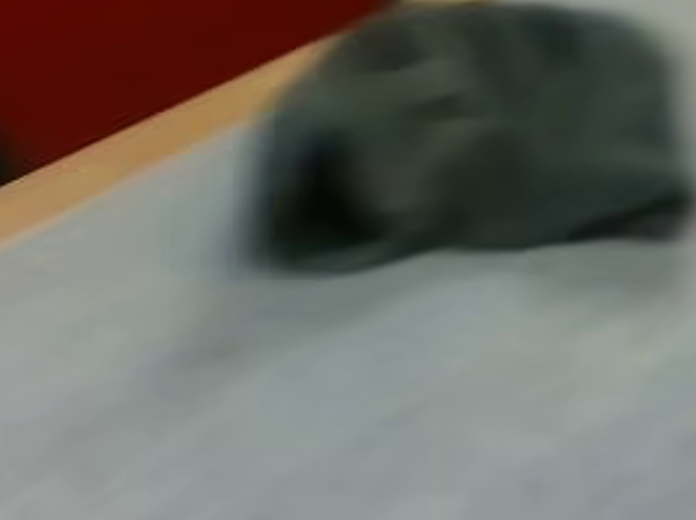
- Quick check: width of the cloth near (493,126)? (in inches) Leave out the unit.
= 6.9
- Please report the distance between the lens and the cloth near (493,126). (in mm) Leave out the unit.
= 664
